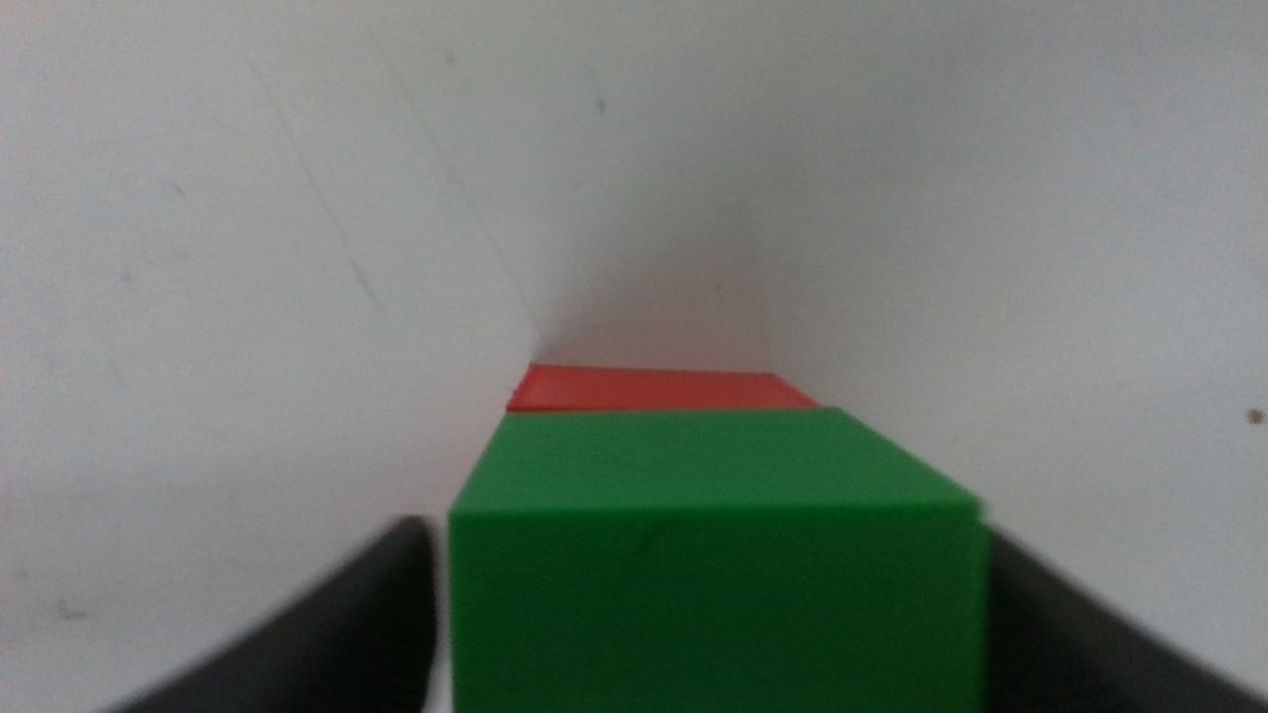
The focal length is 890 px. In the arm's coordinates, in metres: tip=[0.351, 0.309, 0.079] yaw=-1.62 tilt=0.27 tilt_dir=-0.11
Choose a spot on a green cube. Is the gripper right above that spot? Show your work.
Green cube: pixel (720, 561)
Going straight down, the gripper lands at: (684, 593)
Offset right in the picture: about 0.001 m
Offset up in the picture: about 0.014 m
Picture right, in the arm's axes = (cos(yaw), sin(yaw)) = (cos(-1.62), sin(-1.62)) = (-0.049, -0.999)
Picture up, in the arm's axes = (-sin(yaw), cos(yaw)) = (0.999, -0.049)
Move = offset right * picture right + offset up * picture up = 0.001 * (-0.049, -0.999) + 0.014 * (0.999, -0.049) = (0.014, -0.002) m
Goal = tip + move = (0.351, 0.309) + (0.014, -0.002) = (0.365, 0.307) m
Distance to move = sqrt(0.014^2 + (-0.002)^2) = 0.014 m
Lined up (within 0.02 m)? 0.014 < 0.02, so yes
